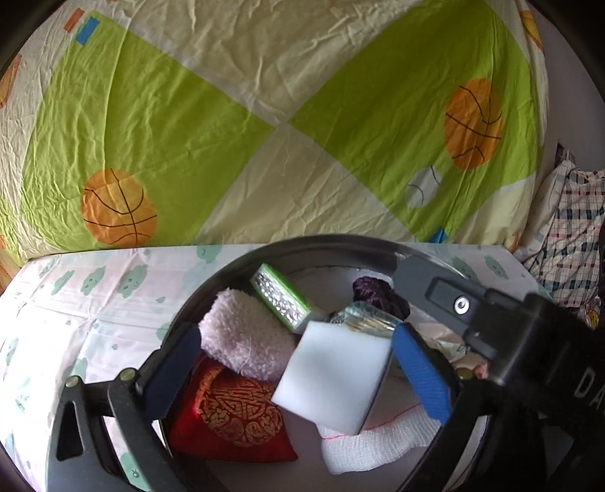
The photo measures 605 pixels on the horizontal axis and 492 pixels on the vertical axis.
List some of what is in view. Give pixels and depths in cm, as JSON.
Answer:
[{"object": "round tray", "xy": [235, 265], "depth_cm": 19.5}]

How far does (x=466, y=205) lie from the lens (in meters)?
0.311

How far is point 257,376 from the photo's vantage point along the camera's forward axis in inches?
5.40

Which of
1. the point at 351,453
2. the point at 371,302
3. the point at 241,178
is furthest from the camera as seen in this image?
the point at 241,178

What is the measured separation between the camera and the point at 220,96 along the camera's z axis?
0.194 meters

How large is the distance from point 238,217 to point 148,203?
0.133 meters

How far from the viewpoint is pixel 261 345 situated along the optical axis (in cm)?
14.1

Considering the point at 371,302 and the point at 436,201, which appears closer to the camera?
the point at 371,302

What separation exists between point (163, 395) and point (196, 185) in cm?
25.9

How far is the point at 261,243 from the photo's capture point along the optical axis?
0.336 metres

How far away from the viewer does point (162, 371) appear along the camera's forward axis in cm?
6.9

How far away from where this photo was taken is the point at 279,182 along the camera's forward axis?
28.9cm

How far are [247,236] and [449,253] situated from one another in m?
0.332

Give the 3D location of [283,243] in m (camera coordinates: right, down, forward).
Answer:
(-0.012, -0.015, 0.224)

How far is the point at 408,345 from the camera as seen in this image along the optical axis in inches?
3.54

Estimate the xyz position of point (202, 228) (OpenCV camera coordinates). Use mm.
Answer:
(-138, -44, 321)

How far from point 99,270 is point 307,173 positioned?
0.366 m

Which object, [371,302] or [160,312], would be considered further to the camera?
[160,312]
